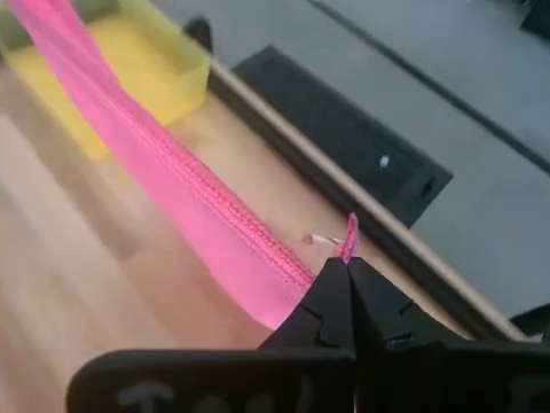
What's the distance to the surface at (15,78) from the camera position in feet?
1.7 feet
Which is nearest the camera out of the surface at (393,117) and the surface at (287,133)?
the surface at (287,133)
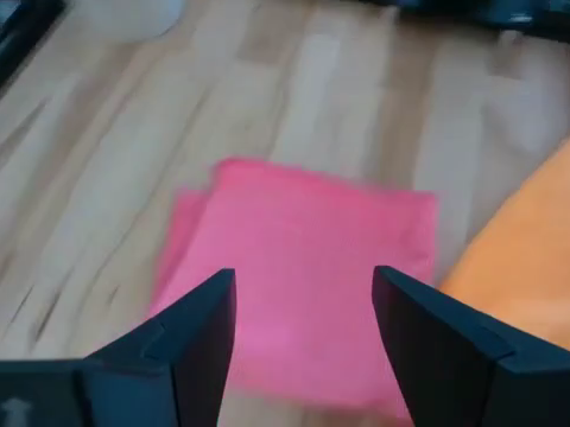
What's the distance to the surface at (550,169) from the camera position in feet?
0.9 feet
Which is nearest the camera out of the surface at (39,298) and the surface at (457,388)?
the surface at (457,388)
